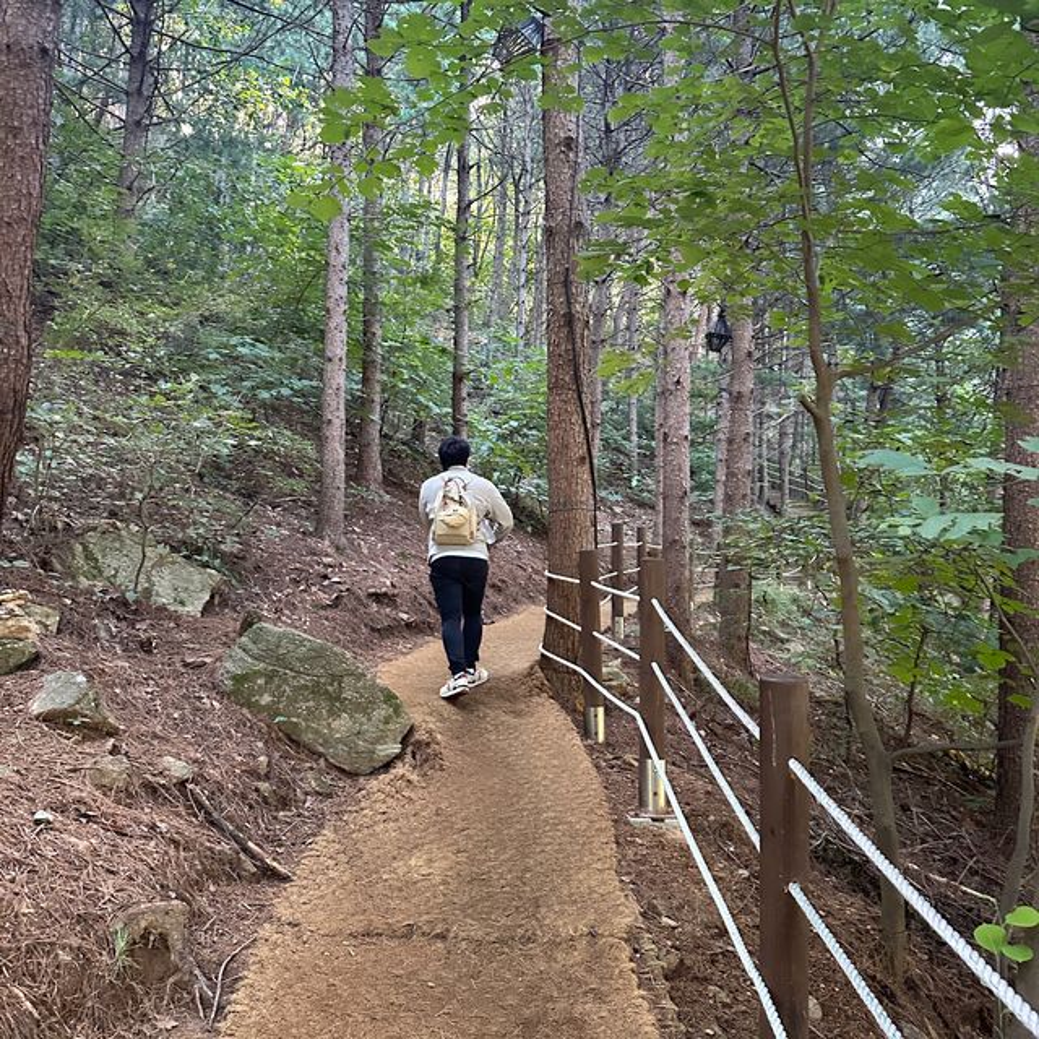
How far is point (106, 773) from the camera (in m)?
3.688
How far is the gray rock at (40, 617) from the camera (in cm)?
507.0
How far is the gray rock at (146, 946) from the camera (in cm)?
294.3
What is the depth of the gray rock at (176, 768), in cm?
400.8
